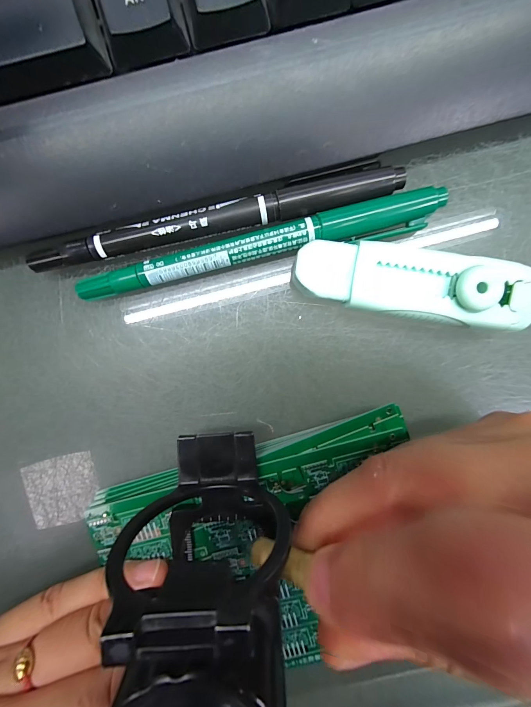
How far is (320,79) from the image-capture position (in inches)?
3.45

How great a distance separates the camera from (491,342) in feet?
0.38

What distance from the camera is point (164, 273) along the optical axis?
10.2 centimetres

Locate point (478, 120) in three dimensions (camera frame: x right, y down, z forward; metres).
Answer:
(0.074, -0.081, 0.097)

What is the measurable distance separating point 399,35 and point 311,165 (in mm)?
42

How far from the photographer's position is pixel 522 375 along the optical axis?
11.7 cm

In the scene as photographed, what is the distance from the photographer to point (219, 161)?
3.75 inches

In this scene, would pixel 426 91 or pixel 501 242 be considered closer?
pixel 426 91

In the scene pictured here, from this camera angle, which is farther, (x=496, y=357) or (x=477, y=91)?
(x=496, y=357)

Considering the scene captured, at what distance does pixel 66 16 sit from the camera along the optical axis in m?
0.07

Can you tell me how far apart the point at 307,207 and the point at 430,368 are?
8.1 cm

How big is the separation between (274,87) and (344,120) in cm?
2.5

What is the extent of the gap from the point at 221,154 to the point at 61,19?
0.05 meters

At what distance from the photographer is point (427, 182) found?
11.0 centimetres

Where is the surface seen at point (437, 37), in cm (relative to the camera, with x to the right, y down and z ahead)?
(5.3, -9.8, 8.6)

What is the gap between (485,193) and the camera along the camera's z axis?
0.11 meters

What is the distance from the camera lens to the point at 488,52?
89 millimetres

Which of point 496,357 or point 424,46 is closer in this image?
point 424,46

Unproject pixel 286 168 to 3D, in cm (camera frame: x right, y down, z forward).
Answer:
(0.7, -6.5, 9.9)

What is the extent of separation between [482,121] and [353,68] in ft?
0.17

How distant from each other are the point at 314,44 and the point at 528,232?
105 millimetres
